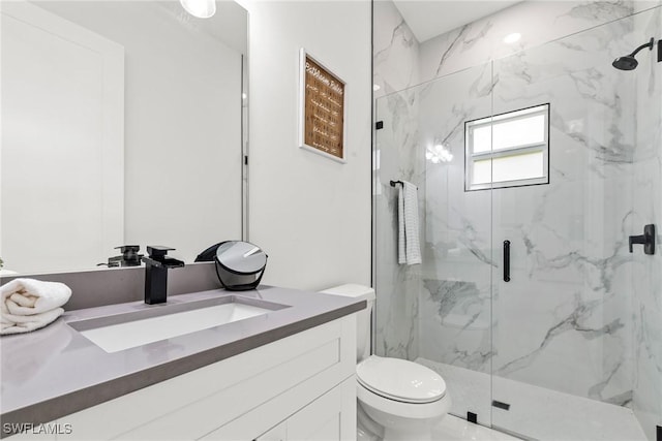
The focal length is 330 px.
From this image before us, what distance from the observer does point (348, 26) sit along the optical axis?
1953 mm

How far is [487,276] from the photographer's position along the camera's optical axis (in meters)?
2.13

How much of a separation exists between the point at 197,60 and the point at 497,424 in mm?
2266

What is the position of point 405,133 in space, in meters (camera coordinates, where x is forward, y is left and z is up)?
(2.42, -0.55, 0.63)

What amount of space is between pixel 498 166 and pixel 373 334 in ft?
4.43

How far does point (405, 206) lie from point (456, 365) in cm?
112

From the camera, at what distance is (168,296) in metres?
0.97

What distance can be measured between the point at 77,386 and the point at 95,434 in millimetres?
80

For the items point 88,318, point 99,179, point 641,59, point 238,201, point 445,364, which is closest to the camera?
point 88,318

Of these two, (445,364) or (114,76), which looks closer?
(114,76)

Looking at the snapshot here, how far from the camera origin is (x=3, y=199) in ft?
2.28

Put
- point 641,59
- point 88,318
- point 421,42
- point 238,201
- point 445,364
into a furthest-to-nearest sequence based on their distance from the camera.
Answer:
point 421,42, point 445,364, point 641,59, point 238,201, point 88,318

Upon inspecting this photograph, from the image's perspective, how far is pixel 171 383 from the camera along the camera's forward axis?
1.66 ft

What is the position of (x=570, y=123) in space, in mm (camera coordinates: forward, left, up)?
(1957, -1409, 572)

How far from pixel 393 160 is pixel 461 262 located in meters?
0.83

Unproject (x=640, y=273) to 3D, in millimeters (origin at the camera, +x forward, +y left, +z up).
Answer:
(1724, -1605, -273)

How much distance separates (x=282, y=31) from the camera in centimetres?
143

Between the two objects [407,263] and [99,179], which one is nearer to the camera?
[99,179]

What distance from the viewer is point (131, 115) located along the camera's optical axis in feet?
2.99

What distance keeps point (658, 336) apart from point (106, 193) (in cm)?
227

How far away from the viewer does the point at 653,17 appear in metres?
1.63

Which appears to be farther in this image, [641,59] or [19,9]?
[641,59]

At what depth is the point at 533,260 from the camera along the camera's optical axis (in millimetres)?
2037
